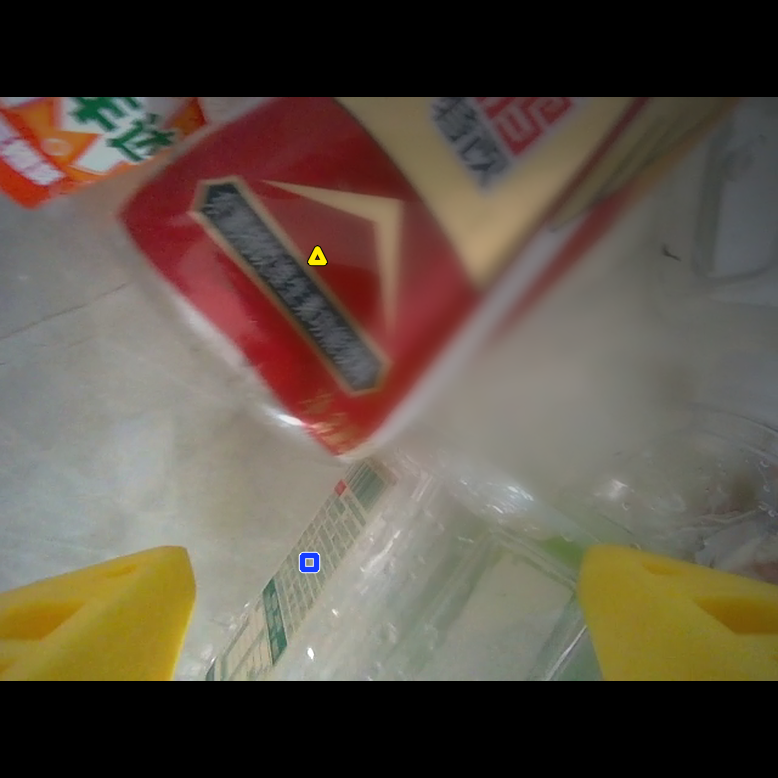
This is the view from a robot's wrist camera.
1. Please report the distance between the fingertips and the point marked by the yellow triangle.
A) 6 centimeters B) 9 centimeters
A
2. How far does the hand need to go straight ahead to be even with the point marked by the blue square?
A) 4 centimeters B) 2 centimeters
A
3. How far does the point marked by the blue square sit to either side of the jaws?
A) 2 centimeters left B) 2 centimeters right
A
